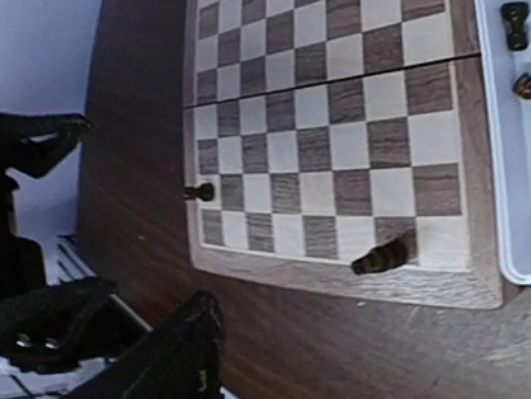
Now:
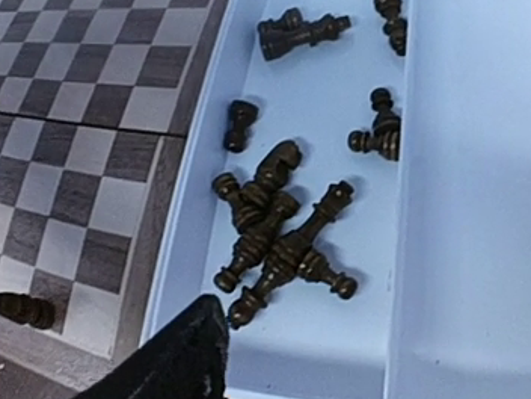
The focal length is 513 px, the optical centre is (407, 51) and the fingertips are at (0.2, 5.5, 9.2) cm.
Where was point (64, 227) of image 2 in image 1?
[388, 173]
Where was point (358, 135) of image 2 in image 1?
out of view
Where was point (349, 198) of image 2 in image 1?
out of view
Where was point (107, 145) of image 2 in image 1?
[400, 86]
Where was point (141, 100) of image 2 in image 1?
[414, 34]
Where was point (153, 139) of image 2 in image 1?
[443, 67]
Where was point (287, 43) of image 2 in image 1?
out of view
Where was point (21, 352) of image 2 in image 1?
[384, 291]
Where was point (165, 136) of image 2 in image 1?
[454, 61]
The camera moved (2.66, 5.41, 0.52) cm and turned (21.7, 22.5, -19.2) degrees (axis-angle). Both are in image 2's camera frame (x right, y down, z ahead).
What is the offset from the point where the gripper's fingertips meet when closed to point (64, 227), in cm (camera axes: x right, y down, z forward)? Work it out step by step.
Same point in image 1: (388, 173)
Lens distortion: too large to triangulate
Depth ~ 22.1 cm
Right of the camera ~ -18.4 cm
Down from the camera ~ 9.4 cm
From the fingertips = (right, down, depth) - fingertips = (-18.4, 9.4, 22.1) - (0.2, 5.5, 9.2) = (-18.6, 3.9, 12.9) cm
Would closing now pinch that exact spot? no
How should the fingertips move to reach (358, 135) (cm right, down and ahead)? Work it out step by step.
Same point in image 1: out of view, so can't triangulate
Depth ~ 25.9 cm
Right of the camera = (x - centre x) * depth / focal length = (358 - 407) * 25.9 / 513 = -2.5 cm
Down from the camera = (y - centre y) * depth / focal length = (135 - 51) * 25.9 / 513 = 4.2 cm
From the fingertips = (right, down, depth) - fingertips = (-2.5, 4.2, 25.9) - (0.2, 5.5, 9.2) = (-2.7, -1.3, 16.7) cm
Would closing now pinch that exact spot? no
